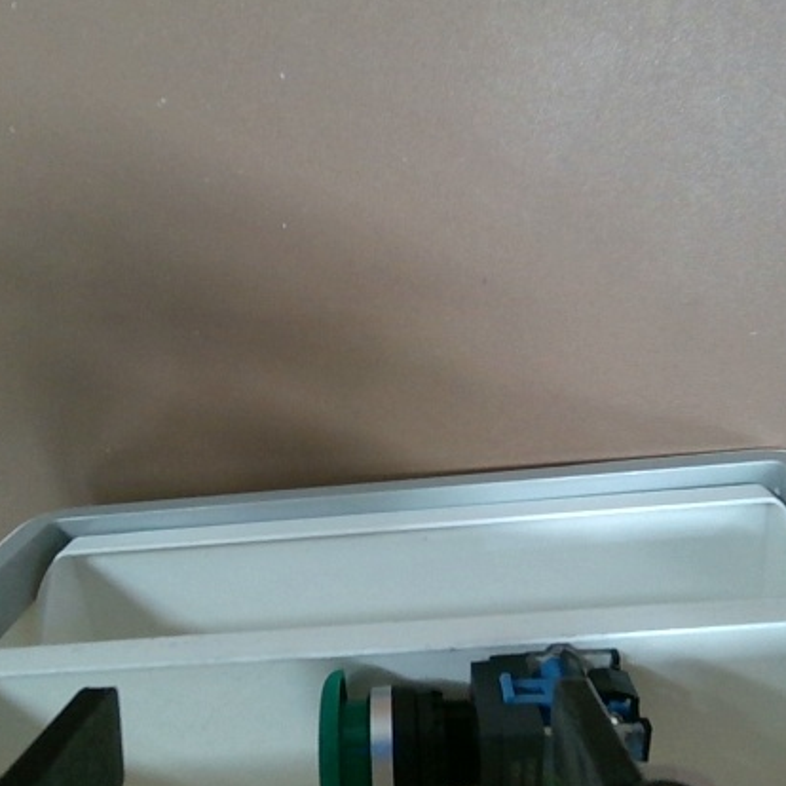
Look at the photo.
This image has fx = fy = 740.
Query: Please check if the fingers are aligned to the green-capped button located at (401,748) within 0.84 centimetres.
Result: No.
